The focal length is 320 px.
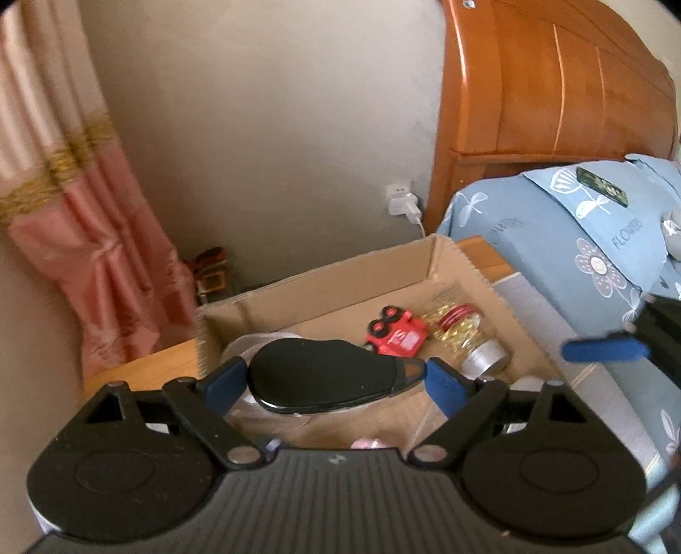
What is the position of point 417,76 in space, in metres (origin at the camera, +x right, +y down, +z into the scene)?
(0.202, -0.525, 0.652)

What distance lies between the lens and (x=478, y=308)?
27.8 centimetres

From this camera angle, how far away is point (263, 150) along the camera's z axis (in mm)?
692

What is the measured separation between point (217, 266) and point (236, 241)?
9.0cm

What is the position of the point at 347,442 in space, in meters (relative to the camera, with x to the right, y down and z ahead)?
(0.009, 0.123, 0.228)

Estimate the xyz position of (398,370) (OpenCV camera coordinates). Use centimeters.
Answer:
(2.7, 3.7, 13.3)

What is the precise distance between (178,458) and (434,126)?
0.915 metres

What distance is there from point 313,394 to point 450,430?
69 millimetres

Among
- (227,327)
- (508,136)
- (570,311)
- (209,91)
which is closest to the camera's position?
(227,327)

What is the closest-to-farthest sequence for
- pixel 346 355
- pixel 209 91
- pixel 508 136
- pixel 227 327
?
pixel 346 355, pixel 227 327, pixel 209 91, pixel 508 136

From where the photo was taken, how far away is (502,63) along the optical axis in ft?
1.654

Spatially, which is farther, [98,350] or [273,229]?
[273,229]

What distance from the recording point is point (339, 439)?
231mm

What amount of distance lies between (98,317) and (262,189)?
1.635 ft

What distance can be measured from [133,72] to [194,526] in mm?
752

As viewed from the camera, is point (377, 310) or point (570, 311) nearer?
point (377, 310)

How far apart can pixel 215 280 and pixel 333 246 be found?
1.219 feet

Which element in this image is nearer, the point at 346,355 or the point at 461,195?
the point at 346,355

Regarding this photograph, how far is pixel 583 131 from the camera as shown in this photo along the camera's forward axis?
66.1 cm

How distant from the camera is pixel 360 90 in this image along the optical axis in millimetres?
651

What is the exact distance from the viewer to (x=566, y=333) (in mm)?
299

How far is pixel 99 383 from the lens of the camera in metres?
0.273

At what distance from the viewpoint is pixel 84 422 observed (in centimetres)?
6.0
